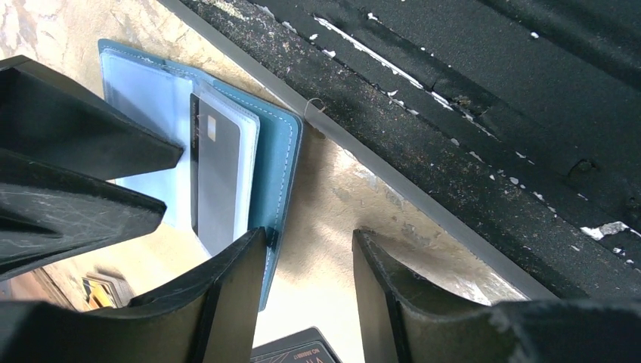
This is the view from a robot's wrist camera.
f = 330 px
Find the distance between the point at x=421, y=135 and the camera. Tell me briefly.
Seen from the camera, the point at x=421, y=135 lies at a depth of 13 cm.

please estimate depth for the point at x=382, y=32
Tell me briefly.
The point at x=382, y=32 is at a depth of 11 cm.

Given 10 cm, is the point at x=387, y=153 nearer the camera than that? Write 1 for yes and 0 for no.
0

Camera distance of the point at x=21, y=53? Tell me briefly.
From where the picture was taken, the point at x=21, y=53 is about 26 cm away.

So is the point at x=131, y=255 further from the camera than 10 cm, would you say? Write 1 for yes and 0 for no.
1

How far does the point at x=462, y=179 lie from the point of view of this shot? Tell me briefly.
Measured from the camera, the point at x=462, y=179 is 12 cm away.

